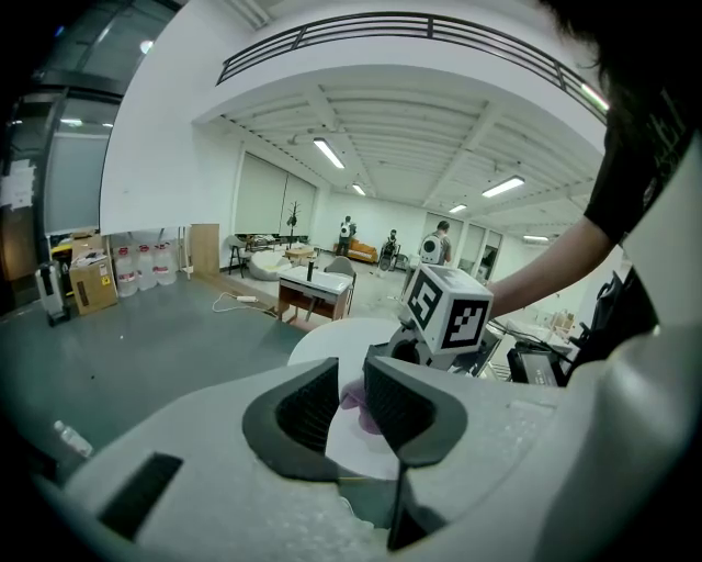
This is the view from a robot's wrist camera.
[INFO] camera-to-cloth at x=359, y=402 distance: 0.2 meters
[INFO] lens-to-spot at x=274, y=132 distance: 2.4 meters
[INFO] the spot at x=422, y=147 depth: 2.3 meters
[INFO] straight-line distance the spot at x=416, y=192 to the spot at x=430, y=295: 5.5 meters
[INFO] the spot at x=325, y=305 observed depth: 1.7 meters
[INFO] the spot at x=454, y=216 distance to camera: 4.7 meters
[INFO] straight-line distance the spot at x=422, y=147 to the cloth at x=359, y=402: 3.4 meters
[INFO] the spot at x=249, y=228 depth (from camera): 3.6 meters
